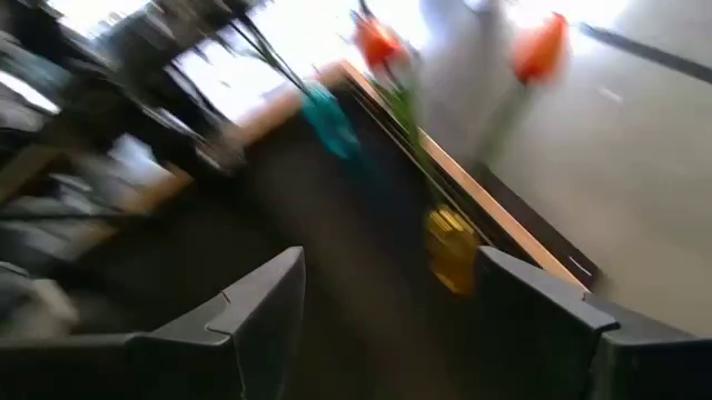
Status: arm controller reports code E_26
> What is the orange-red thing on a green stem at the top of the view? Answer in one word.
Flower
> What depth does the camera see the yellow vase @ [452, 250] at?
39.5 cm
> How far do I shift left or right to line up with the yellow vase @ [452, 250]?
right: 8.6 cm
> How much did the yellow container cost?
I can't tell its price from a photo.
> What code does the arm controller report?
The arm controller reports code E_26.
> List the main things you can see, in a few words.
Flowers, yellow vase, teal vase, dark table, gripper fingers
